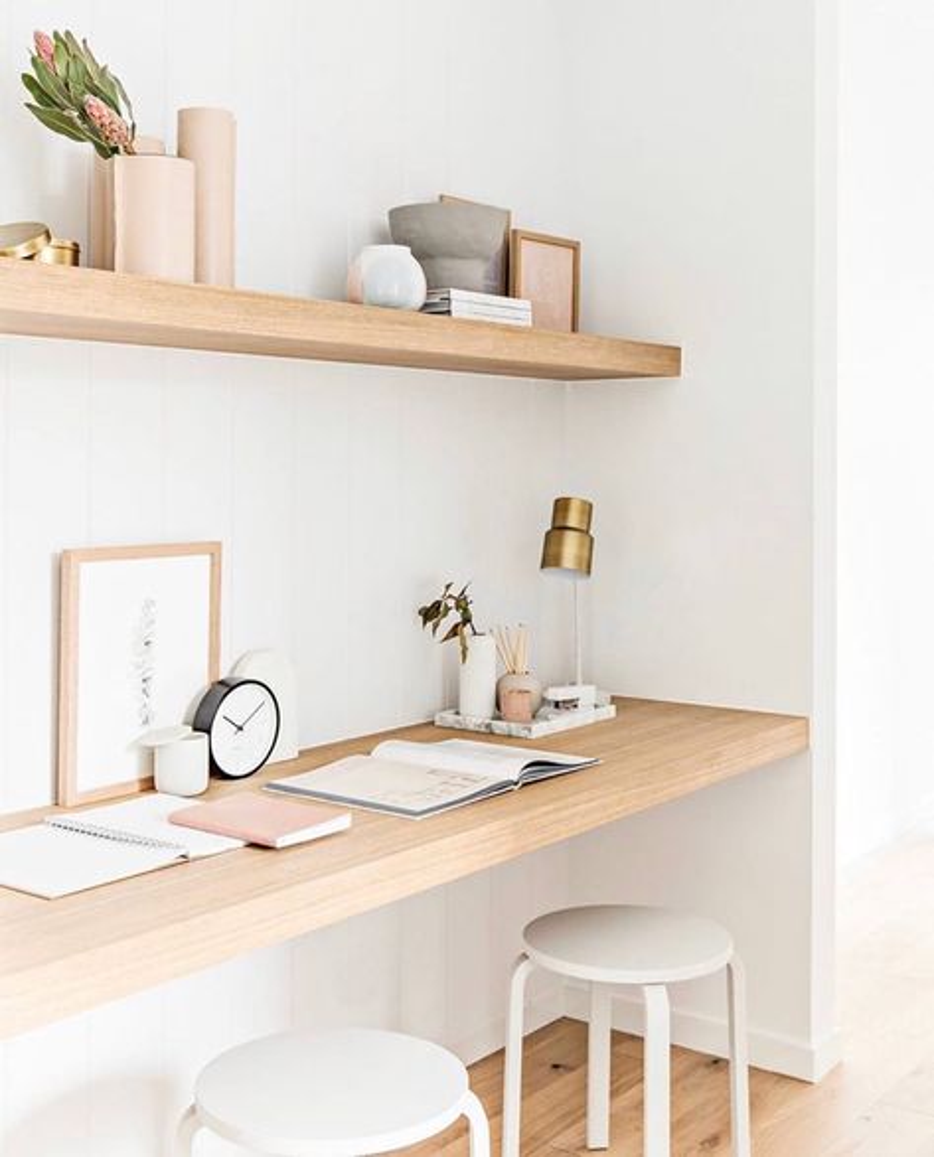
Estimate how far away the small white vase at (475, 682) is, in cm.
271.7
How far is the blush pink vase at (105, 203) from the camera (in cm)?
202.5
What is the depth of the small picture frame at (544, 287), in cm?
287.7
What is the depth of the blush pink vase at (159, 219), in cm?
193.4
